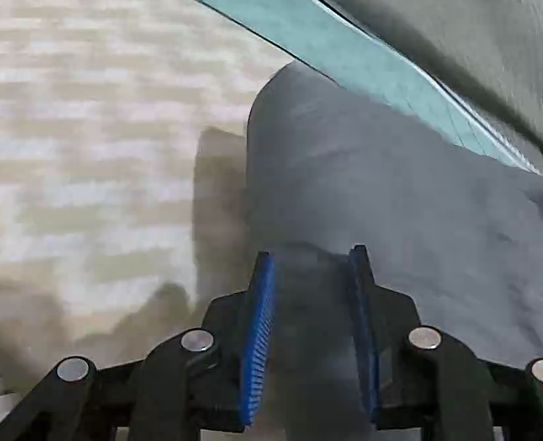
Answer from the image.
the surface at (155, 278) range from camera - 186 millimetres
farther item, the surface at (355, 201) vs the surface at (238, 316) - The surface at (355, 201)
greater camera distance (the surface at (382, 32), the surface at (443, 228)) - The surface at (382, 32)
